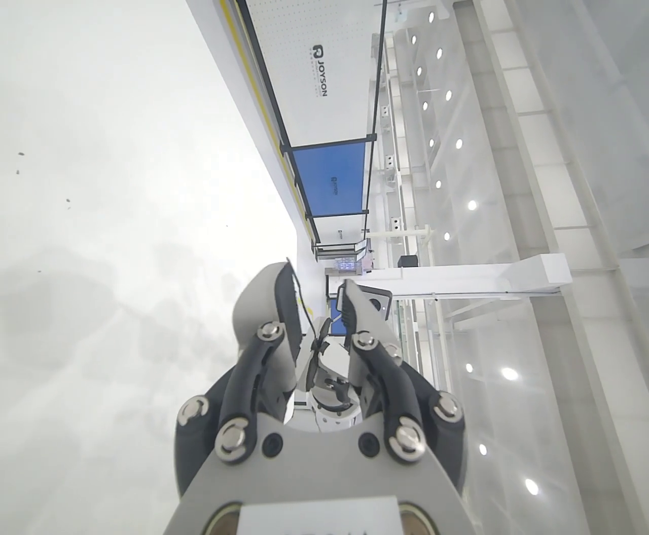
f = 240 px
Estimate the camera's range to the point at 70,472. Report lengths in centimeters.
14.1 cm
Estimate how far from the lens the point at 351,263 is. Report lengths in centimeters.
462.3 cm
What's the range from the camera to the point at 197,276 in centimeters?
28.3 cm
